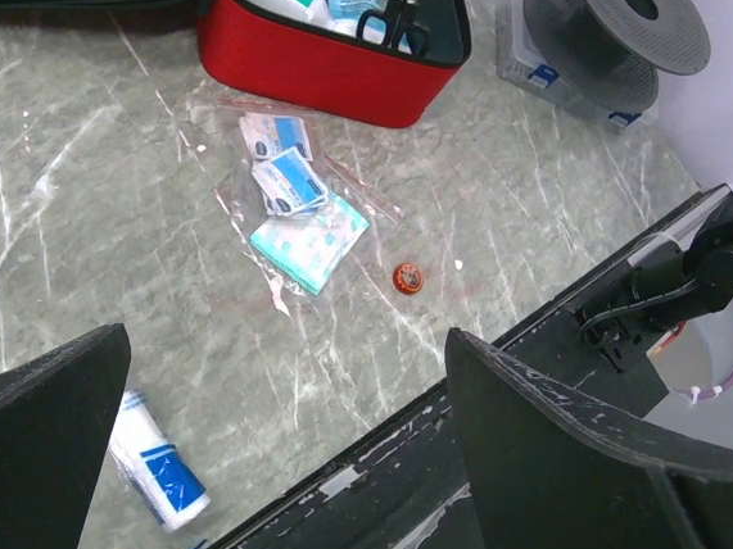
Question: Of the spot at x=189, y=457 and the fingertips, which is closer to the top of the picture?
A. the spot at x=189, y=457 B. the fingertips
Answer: B

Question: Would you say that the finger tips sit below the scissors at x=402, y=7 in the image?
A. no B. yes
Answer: B

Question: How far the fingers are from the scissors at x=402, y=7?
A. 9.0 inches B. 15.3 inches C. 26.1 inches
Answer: B

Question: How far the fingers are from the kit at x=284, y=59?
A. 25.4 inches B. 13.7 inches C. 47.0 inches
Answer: B

